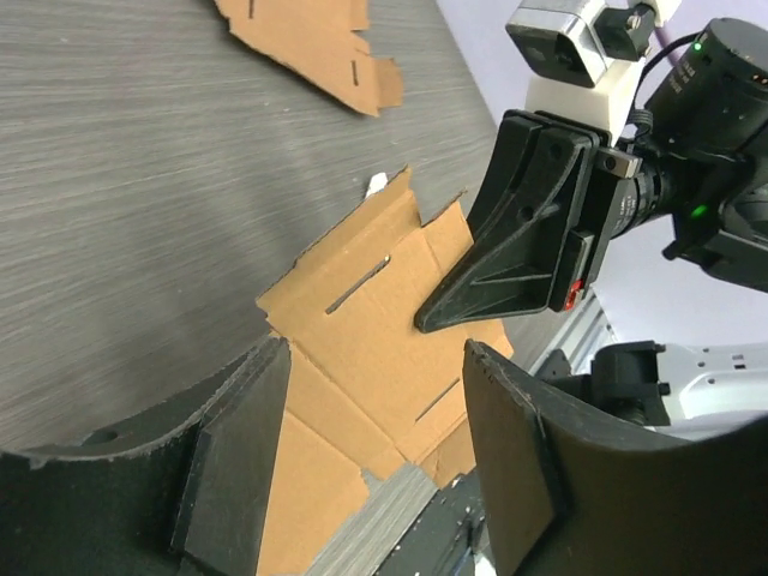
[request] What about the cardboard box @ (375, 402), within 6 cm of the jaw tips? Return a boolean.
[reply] false
